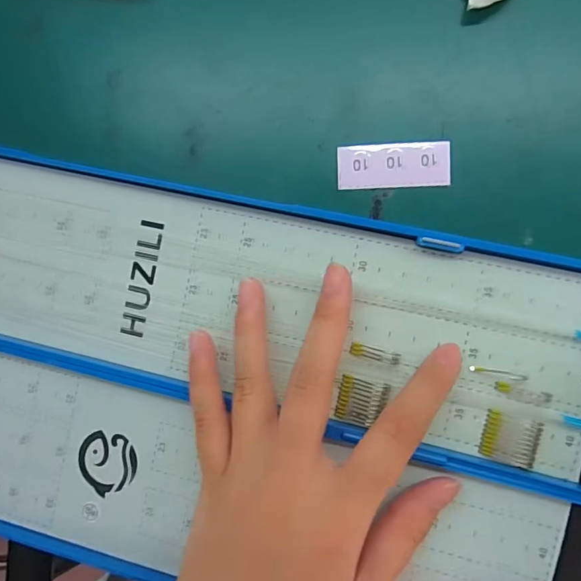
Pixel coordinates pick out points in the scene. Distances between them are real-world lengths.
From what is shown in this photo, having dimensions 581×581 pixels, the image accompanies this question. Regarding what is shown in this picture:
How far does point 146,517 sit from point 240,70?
8.17 inches

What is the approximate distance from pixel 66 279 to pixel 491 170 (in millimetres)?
194

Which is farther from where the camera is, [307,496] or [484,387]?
[484,387]

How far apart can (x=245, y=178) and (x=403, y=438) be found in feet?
0.414

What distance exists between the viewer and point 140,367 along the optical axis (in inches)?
8.21

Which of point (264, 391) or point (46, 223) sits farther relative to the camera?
point (46, 223)

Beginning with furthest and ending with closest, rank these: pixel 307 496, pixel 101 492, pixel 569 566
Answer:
pixel 101 492, pixel 569 566, pixel 307 496

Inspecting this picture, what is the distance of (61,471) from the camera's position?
215mm

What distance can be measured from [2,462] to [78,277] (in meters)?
0.099

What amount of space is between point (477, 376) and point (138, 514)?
162mm

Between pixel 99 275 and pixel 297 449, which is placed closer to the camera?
pixel 297 449

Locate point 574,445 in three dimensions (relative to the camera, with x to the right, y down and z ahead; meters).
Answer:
(0.113, 0.062, 0.182)

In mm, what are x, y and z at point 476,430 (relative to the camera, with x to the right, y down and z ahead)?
(76, 57, 187)

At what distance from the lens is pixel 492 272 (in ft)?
0.615

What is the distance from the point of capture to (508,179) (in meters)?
0.192

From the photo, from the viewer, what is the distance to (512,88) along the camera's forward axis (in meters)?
0.192

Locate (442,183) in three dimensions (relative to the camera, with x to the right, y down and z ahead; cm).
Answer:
(6.4, -4.4, 19.5)

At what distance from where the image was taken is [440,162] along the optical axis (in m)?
0.194

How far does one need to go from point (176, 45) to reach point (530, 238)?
6.98 inches

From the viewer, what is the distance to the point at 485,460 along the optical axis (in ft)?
0.608

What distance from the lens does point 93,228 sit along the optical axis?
212 millimetres

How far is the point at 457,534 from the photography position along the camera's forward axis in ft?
0.620

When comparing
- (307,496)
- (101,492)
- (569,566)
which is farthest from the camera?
(101,492)
